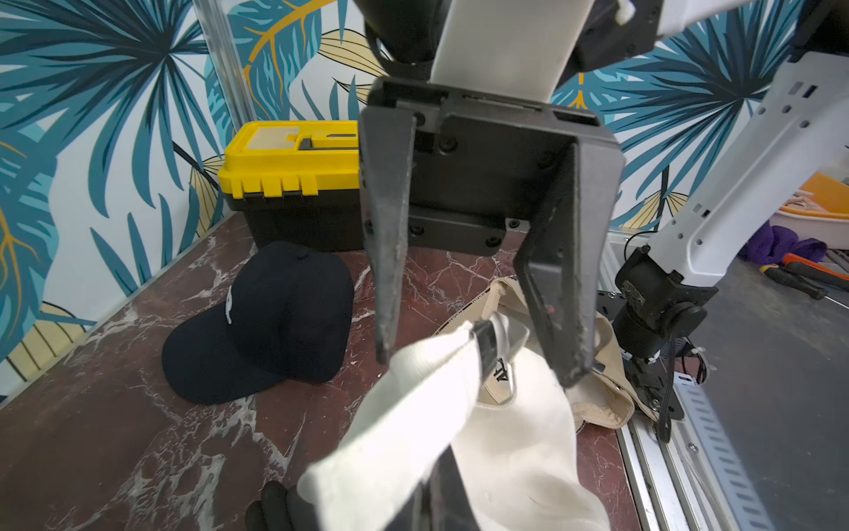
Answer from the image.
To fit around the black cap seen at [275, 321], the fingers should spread 14.9 centimetres.
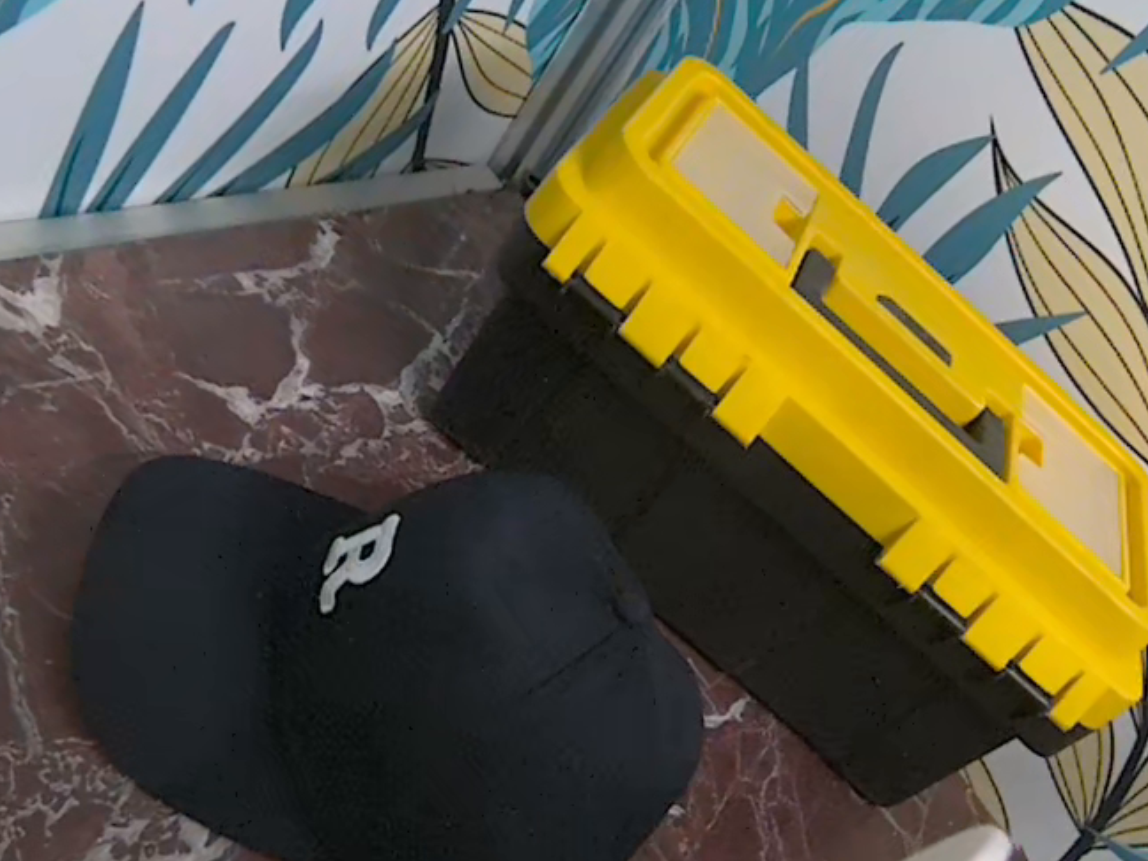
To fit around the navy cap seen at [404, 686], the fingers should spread 16.9 centimetres.
